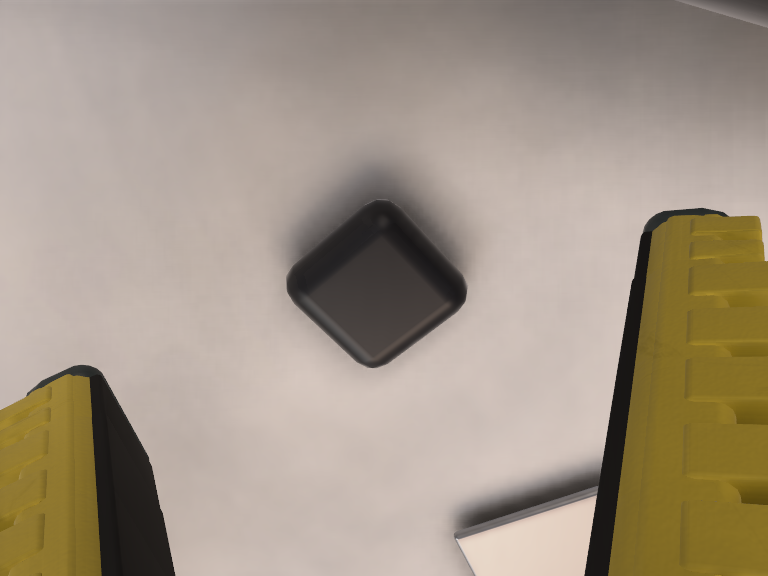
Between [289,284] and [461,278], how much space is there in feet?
0.13

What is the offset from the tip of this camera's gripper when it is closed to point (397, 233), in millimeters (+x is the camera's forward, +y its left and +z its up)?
(14, -4, 25)

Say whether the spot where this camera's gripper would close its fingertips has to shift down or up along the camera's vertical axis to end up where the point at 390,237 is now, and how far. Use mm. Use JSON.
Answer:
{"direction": "up", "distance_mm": 24}

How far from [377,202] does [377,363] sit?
0.04 metres

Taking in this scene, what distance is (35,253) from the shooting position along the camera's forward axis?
6.62 inches

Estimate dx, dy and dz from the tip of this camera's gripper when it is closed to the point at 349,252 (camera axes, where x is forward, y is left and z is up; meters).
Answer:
(0.016, 0.006, 0.021)

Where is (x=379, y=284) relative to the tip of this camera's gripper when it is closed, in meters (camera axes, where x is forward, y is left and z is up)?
(0.019, 0.000, 0.014)

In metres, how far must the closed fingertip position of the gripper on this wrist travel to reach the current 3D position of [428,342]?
0.04

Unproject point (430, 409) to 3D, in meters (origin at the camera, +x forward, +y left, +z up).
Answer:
(0.191, -0.013, -0.034)

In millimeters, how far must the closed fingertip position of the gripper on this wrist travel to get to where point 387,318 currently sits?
24

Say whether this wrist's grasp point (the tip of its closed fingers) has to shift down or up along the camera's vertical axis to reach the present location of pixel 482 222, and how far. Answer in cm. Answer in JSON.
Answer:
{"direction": "up", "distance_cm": 2.9}

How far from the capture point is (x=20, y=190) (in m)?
0.16

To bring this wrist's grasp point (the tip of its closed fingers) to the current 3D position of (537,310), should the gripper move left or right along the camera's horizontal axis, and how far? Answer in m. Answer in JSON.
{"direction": "right", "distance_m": 0.041}

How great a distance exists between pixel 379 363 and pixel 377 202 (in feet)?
0.13

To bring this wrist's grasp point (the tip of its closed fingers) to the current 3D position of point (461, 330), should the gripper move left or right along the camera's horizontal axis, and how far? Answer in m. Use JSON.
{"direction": "right", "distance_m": 0.022}

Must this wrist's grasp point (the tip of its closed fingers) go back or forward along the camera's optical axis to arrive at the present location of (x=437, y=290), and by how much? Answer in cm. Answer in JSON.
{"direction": "forward", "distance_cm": 2.0}

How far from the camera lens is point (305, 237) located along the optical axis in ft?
0.55

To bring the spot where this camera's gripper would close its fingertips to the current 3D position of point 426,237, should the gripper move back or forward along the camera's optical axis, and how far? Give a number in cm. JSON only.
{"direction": "forward", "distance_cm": 2.0}

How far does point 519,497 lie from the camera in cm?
20.6

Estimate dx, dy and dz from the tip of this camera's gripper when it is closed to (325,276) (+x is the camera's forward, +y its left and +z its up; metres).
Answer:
(0.018, 0.012, 0.016)
